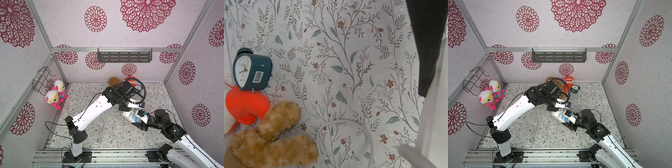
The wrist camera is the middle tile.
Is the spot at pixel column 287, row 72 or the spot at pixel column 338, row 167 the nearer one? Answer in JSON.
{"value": "spot at pixel column 338, row 167"}
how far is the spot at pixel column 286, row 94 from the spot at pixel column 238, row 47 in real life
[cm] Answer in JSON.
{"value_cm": 21.5}
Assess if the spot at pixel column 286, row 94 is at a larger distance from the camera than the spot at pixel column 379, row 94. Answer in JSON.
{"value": true}
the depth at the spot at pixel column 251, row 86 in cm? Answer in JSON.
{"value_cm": 51.5}
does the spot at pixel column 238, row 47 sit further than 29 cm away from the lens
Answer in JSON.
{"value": true}
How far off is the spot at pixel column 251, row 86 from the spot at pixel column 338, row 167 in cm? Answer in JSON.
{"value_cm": 28.5}
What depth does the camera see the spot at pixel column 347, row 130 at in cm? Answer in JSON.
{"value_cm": 42.1}
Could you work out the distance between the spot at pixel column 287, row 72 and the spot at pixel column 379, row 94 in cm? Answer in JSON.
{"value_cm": 24.5}
